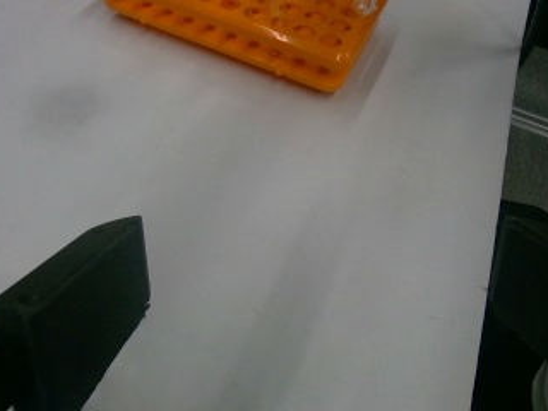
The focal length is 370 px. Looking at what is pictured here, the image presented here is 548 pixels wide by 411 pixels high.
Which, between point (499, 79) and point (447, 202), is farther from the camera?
point (499, 79)

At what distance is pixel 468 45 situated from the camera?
0.370 meters

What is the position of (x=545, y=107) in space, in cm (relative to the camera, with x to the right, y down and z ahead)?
(92.9, -33.7, 123.1)

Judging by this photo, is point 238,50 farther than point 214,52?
No

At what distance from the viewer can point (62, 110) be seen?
11.77 inches

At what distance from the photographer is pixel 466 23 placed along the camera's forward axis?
388mm

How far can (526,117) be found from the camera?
3.940ft

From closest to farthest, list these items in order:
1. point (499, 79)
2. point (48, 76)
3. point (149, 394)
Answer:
point (149, 394), point (48, 76), point (499, 79)

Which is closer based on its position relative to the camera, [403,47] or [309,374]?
[309,374]

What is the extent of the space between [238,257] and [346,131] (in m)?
0.140

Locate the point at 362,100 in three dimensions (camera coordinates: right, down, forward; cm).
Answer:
(7.8, -9.2, 32.3)

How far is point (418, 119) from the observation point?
1.035ft

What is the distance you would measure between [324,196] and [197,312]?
119 mm

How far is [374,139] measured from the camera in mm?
301

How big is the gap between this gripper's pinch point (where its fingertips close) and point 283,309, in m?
0.129

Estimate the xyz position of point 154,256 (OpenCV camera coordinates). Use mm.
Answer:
(-76, 33, 242)

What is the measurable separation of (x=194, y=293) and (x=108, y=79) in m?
0.205

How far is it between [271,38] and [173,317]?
21.9cm

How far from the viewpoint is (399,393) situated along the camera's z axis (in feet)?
0.681

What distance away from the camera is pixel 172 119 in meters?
0.300

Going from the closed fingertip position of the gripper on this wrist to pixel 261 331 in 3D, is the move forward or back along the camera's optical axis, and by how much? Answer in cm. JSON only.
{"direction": "forward", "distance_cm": 10.8}

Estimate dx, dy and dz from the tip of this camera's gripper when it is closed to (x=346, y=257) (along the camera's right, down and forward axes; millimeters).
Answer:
(36, 28, 135)

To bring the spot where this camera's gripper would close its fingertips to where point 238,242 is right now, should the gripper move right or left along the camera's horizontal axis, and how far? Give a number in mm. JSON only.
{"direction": "left", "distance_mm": 37}

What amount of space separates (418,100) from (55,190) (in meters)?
0.300

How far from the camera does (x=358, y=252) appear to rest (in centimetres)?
25.1

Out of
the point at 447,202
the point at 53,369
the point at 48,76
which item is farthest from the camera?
the point at 48,76

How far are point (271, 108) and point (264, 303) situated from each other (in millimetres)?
164
